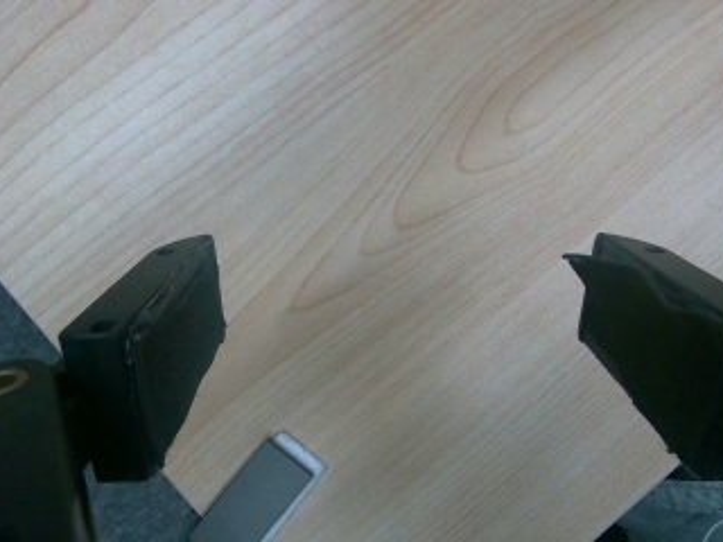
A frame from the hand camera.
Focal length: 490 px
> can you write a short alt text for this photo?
Two black gripper fingers are open above a light wood-grain surface, with a grey object near the bottom edge.
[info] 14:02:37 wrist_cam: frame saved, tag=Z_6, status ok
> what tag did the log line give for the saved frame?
The tag was Z_6.
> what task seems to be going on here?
unclear, maybe getting ready to grasp something
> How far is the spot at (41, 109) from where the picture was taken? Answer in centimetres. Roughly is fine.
17
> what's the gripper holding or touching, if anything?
nothing that i can see
